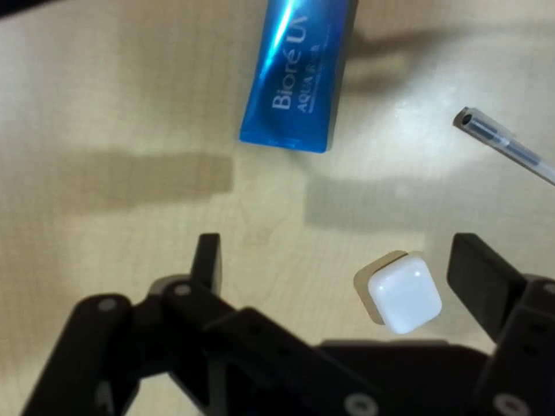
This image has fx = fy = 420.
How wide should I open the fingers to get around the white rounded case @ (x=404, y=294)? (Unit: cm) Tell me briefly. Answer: The real-world width of the white rounded case @ (x=404, y=294) is close to 4.3 cm.
